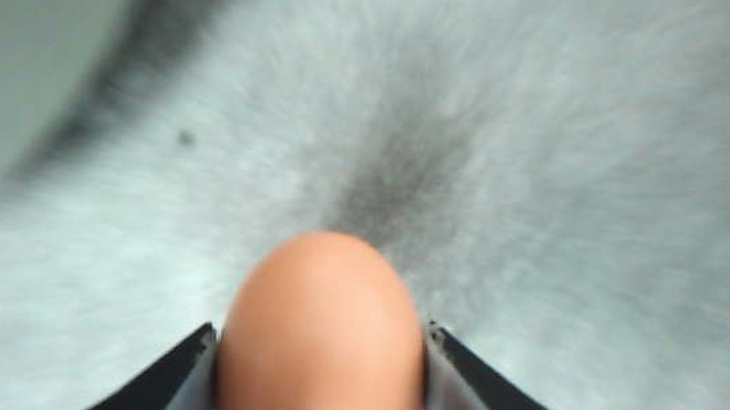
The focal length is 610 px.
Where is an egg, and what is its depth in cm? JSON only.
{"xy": [321, 348], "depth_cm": 10.3}
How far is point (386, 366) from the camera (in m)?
0.106
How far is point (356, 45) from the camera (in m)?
0.152
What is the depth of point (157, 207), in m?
0.164
